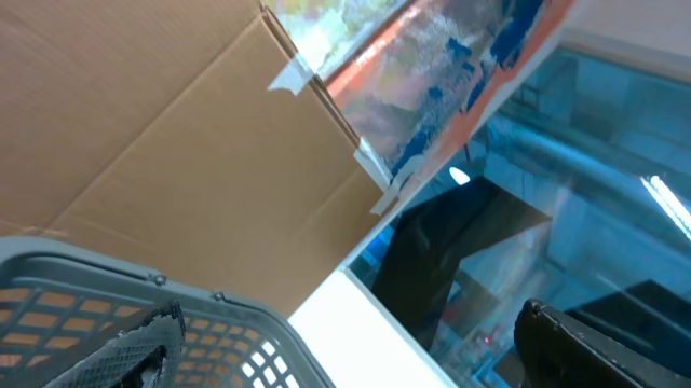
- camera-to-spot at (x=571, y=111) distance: 2.49 m
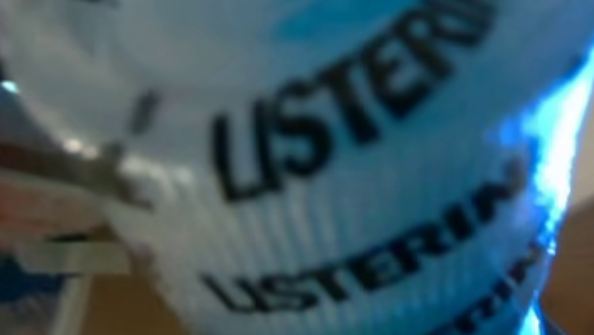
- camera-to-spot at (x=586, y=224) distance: 0.39 m
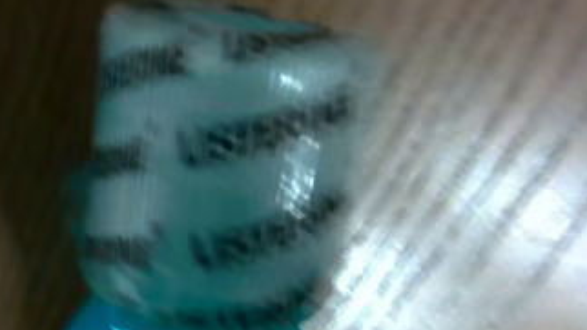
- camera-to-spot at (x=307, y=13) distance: 0.11 m
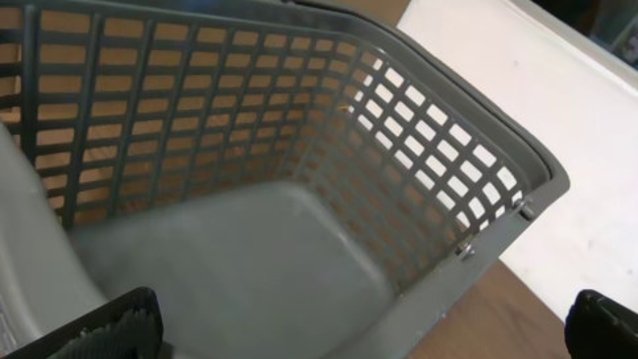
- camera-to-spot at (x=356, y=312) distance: 0.49 m
